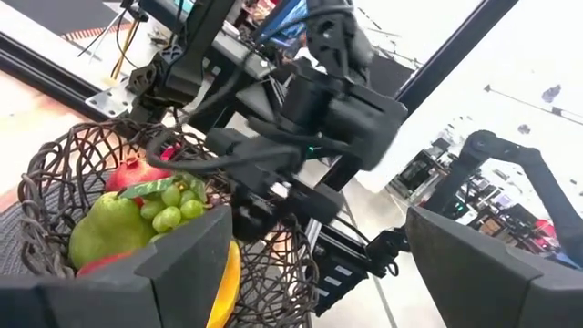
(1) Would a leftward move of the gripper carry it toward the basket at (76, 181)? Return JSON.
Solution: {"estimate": true}
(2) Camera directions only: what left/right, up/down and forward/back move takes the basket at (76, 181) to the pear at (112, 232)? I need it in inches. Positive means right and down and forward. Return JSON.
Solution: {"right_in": 3.7, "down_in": 1.7, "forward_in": -3.2}
